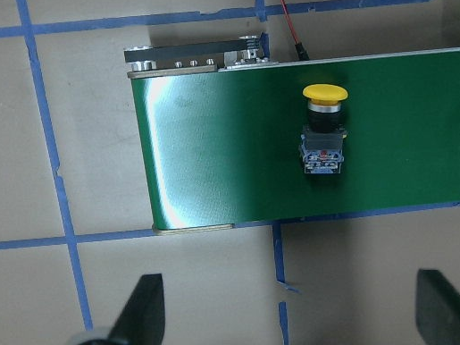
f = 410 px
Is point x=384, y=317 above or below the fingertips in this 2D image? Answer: below
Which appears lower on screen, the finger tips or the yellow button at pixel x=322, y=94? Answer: the finger tips
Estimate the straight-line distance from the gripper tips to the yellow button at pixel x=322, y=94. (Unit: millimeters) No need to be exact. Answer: 221
